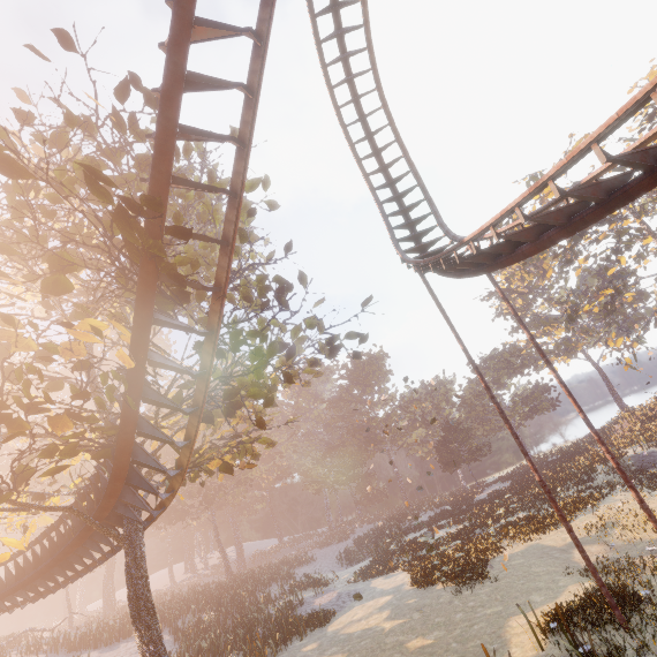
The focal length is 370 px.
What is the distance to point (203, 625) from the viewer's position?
82.7 feet

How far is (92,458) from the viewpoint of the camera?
30.0ft

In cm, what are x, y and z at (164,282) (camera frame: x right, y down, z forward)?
(-331, -89, 739)

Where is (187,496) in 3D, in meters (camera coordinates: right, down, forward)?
(-17.77, 21.13, 45.10)

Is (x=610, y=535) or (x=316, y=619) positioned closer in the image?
(x=610, y=535)

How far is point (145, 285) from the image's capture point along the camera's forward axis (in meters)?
7.02

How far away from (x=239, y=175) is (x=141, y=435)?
19.5 ft

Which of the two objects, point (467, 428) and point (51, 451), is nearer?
point (51, 451)

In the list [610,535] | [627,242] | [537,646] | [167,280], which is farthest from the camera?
[627,242]

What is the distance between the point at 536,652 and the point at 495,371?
191 feet

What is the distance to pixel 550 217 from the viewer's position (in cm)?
810

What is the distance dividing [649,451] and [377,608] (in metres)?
26.7

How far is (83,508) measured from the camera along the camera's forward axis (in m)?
10.8

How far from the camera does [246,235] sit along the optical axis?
822 centimetres

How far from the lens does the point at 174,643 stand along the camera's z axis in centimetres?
2356

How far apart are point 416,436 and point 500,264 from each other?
60.4 metres

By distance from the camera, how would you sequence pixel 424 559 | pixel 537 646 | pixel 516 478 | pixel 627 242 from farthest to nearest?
pixel 516 478, pixel 627 242, pixel 424 559, pixel 537 646

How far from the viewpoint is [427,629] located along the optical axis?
534 inches

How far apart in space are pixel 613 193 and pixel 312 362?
10.8 metres

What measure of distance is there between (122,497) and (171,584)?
76.3 m

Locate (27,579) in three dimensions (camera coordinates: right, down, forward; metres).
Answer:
(-11.65, 9.70, 13.65)

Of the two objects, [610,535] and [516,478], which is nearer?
[610,535]

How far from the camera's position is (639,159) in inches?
252
